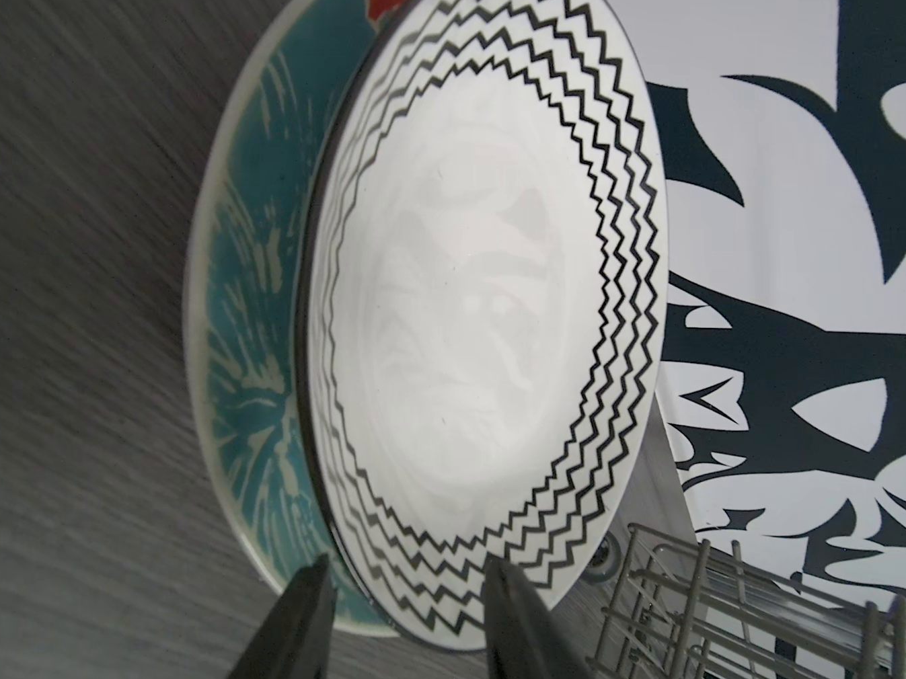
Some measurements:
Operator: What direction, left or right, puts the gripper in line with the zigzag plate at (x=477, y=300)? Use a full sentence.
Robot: Compared with the jaws, the zigzag plate at (x=477, y=300) is off to the right.
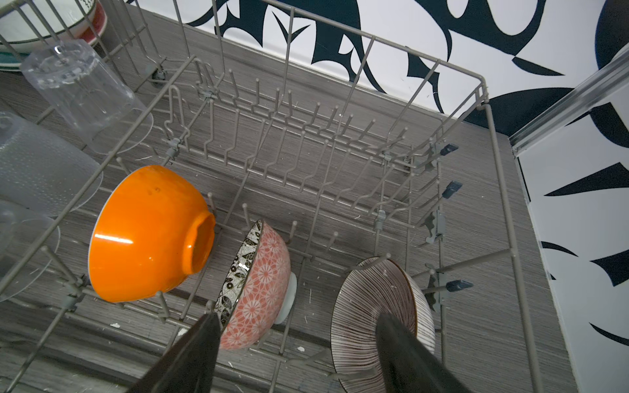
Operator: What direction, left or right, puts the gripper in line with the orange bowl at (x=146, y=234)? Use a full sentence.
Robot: Compared with the jaws, the orange bowl at (x=146, y=234) is off to the left.
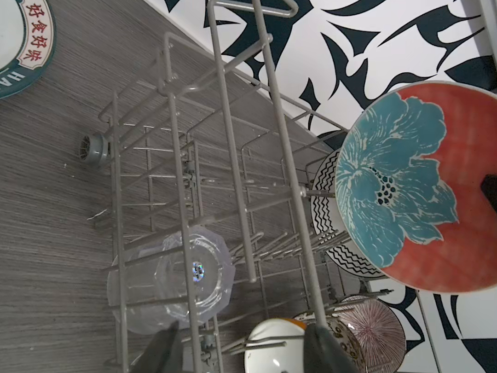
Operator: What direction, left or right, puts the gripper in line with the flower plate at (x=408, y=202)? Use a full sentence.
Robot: Compared with the jaws, the flower plate at (x=408, y=202) is off to the right.
